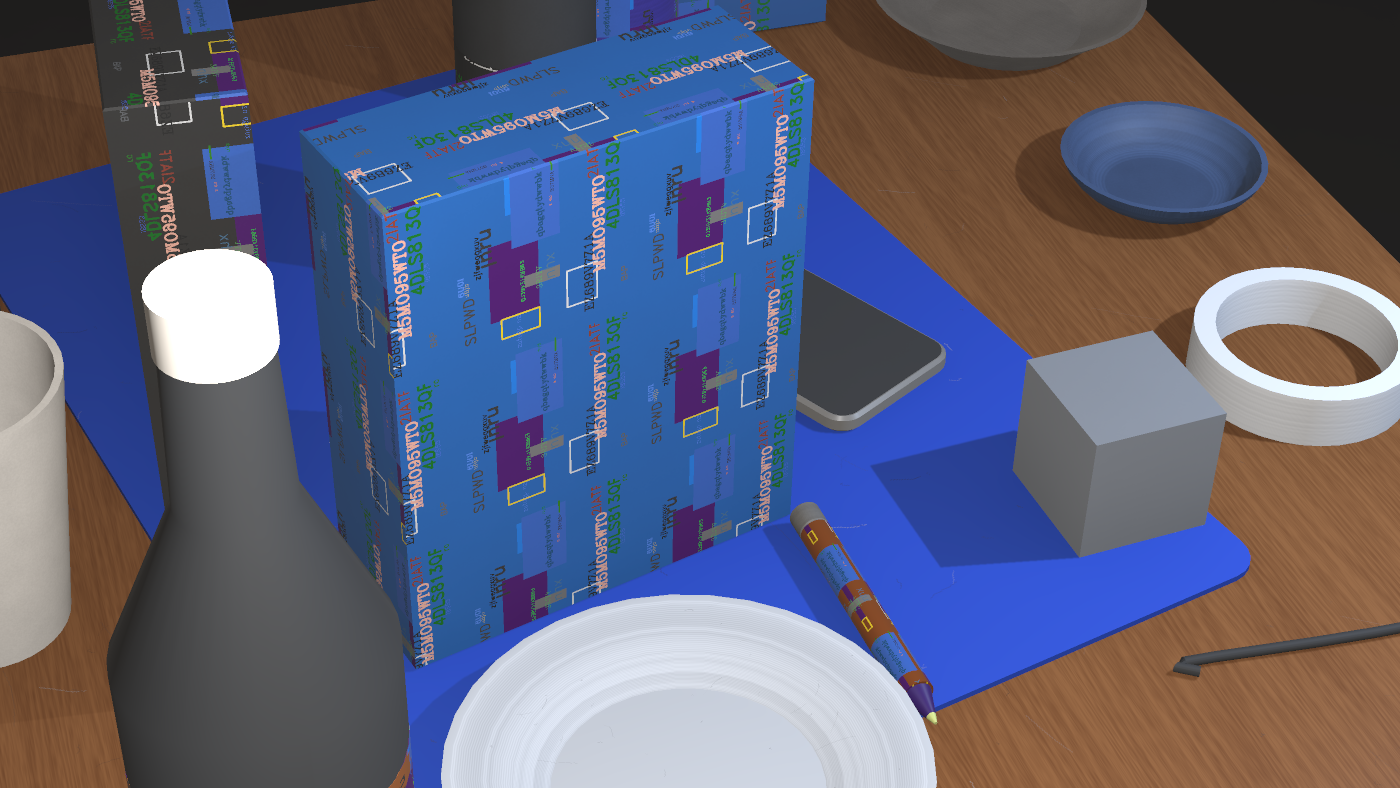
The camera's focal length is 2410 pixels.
Checking: how far is the marker near (863, 606) from my camera right now? Answer: 0.894 m
The point at (7, 417) or the bottle near (247, 574), farther from camera? Answer: the point at (7, 417)
I'm trying to figure out how much farther back the point at (823, 185) is than the block near (1117, 442). Any idea? Answer: 0.235 m
Measure how far the block near (1117, 442) and the marker near (863, 606) are from each other. Answer: 0.114 m
Depth to the point at (659, 111), please. Answer: 0.809 m
